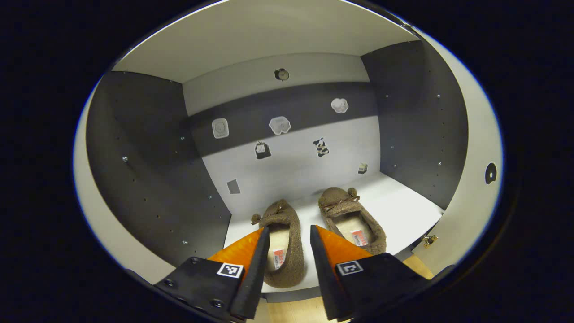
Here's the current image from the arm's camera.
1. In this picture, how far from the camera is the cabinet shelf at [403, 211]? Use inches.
9.1 inches
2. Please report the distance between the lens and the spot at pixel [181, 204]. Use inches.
7.5 inches
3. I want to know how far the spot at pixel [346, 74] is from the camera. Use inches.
11.7 inches
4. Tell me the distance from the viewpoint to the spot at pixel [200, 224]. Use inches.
8.7 inches
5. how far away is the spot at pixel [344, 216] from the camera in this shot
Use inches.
9.0 inches
